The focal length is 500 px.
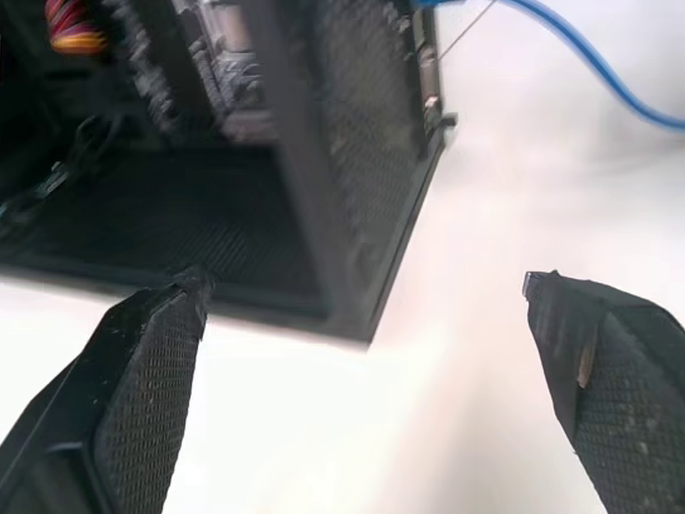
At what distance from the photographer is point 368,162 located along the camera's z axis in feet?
0.827

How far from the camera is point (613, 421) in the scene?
7.4cm

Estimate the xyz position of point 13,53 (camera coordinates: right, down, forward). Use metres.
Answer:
(-0.272, -0.168, 0.397)

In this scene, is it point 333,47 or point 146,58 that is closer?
point 333,47

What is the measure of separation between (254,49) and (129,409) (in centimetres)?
13.3

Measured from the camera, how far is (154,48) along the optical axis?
36.3 centimetres

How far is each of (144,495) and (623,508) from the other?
0.223ft

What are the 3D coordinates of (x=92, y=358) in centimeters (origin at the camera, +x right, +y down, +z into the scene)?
(-3.4, 1.4, 6.7)

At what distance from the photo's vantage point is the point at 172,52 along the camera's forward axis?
0.362 meters

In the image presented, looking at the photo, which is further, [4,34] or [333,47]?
[4,34]

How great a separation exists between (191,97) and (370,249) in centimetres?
22.0

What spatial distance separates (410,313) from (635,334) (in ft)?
0.678

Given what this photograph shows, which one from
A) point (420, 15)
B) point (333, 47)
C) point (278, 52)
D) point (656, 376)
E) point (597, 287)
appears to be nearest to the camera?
point (656, 376)

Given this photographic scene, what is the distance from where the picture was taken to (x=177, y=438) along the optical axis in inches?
3.32

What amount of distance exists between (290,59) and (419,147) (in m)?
0.172

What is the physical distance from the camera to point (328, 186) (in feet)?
0.688

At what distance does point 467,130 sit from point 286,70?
0.822 ft

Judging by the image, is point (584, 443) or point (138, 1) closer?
point (584, 443)

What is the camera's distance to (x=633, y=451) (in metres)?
0.070

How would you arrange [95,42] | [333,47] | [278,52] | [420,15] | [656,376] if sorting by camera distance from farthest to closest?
[95,42] > [420,15] > [333,47] > [278,52] > [656,376]

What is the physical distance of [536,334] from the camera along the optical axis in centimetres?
10.0

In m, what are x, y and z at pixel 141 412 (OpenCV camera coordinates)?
(-0.028, 0.021, 0.068)

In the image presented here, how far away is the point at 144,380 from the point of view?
2.74 inches
